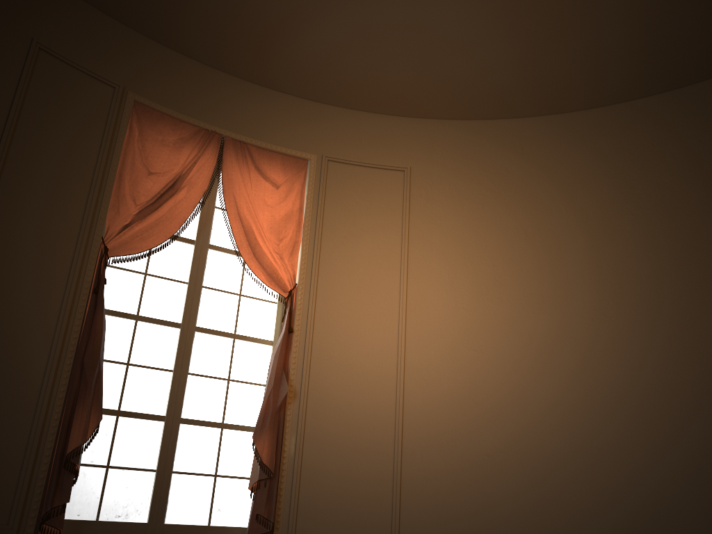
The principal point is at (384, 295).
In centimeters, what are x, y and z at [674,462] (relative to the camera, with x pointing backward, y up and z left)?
(-380, -103, -179)

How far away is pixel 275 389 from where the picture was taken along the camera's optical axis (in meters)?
4.00

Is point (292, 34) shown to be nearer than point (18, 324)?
No

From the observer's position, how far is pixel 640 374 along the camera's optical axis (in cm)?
406

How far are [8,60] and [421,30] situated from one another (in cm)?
257

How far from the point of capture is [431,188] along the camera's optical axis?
485 cm

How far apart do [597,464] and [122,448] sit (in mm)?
2971

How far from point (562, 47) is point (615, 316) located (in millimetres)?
1901

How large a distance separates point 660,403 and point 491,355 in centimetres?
112

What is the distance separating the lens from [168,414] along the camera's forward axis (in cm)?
393

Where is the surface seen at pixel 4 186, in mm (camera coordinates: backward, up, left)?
(-3469, 612, 2138)

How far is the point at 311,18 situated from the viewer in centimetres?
415

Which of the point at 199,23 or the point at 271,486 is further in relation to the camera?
the point at 199,23

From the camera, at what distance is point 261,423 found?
3911mm

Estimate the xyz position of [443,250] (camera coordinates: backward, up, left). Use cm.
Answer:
(-467, 34, -45)

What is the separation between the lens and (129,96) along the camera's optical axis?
13.6 feet

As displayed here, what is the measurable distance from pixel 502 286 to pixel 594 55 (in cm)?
175

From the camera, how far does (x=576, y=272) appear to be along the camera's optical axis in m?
4.45

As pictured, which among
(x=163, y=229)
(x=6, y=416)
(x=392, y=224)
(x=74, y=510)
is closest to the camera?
(x=6, y=416)

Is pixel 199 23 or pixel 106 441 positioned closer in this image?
pixel 106 441

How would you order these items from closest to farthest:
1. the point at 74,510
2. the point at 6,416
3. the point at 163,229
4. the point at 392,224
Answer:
the point at 6,416
the point at 74,510
the point at 163,229
the point at 392,224

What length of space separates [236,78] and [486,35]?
1.90 m

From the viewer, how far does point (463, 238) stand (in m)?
4.70
